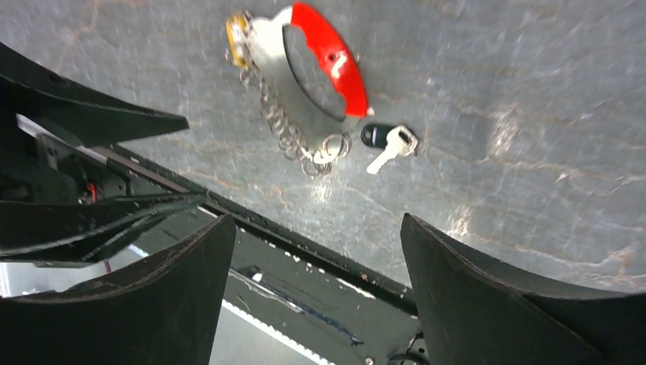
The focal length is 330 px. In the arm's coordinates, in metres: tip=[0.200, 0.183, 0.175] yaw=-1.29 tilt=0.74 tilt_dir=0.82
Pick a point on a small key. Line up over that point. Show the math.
Small key: pixel (400, 138)
Where the gripper would land: (396, 158)
Offset right in the image ≈ 0.003 m
Offset up in the image ≈ 0.018 m
Image right, in the arm's axes = (cos(yaw), sin(yaw)) = (cos(-1.29), sin(-1.29)) = (0.277, -0.961)
Image up, in the arm's axes = (-sin(yaw), cos(yaw)) = (0.961, 0.277)
Move = offset right × image right + offset up × image up = 0.003 × (0.277, -0.961) + 0.018 × (0.961, 0.277) = (0.018, 0.002) m
New position = tip + move = (0.200, 0.183) + (0.018, 0.002) = (0.218, 0.185) m
Distance to move = √(0.018² + 0.002²) = 0.018 m
Lined up to begin with (within 0.02 m)? 0.018 < 0.02, so yes
